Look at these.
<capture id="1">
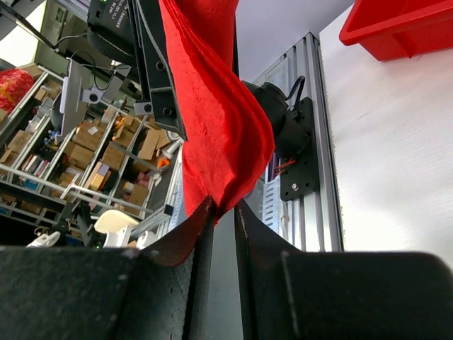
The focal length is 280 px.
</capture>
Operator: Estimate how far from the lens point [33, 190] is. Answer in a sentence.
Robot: I'd say 357.3 centimetres.
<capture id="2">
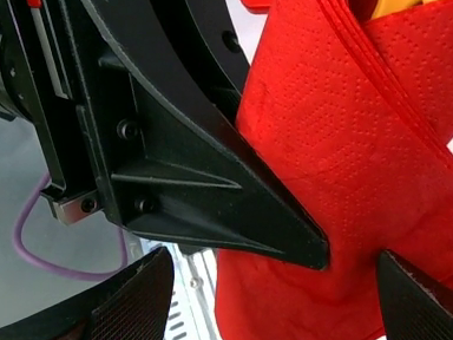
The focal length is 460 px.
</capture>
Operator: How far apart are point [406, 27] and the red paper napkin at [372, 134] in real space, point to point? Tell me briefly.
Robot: roughly 2.6 centimetres
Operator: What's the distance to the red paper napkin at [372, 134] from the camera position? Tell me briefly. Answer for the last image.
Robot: Looks like 11.2 centimetres.
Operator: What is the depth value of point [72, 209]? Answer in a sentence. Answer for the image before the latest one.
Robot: The camera is 108.8 centimetres from point [72, 209].
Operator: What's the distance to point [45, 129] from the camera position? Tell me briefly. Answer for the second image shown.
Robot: About 16.5 centimetres.
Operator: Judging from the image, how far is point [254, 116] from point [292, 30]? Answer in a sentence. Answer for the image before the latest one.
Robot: They're about 63.8 centimetres apart.
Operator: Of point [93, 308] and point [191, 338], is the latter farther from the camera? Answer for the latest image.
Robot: yes
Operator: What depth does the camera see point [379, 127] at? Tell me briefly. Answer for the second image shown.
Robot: Somewhere near 11.0 centimetres.
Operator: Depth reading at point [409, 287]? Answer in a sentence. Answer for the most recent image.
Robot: Point [409, 287] sits about 10.7 centimetres away.
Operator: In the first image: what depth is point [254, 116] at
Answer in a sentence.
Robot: I'd say 8.4 centimetres.
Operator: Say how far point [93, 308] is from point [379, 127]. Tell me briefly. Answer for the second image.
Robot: Looks like 7.6 centimetres.
